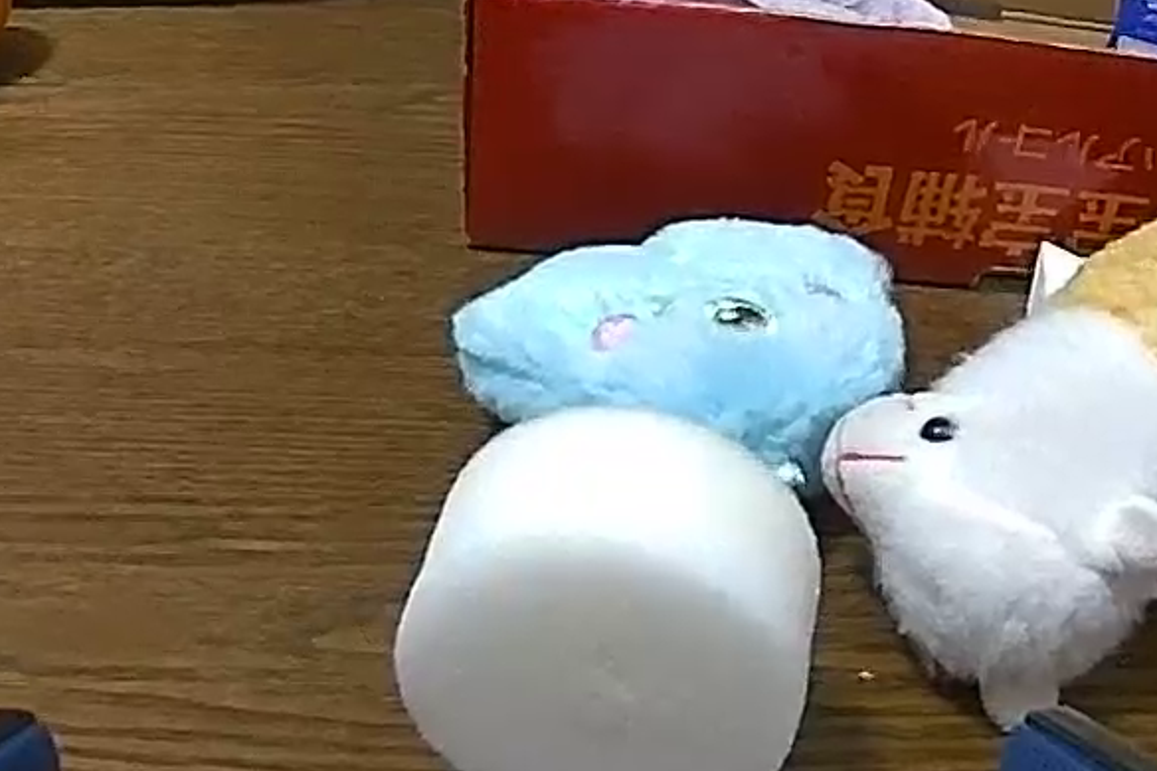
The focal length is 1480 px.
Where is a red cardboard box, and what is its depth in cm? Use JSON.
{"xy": [964, 147], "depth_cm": 34.4}
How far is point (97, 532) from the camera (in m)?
0.273
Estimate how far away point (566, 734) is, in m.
0.206
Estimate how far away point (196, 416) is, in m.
0.308
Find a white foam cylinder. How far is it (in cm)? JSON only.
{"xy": [614, 603], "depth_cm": 19.5}
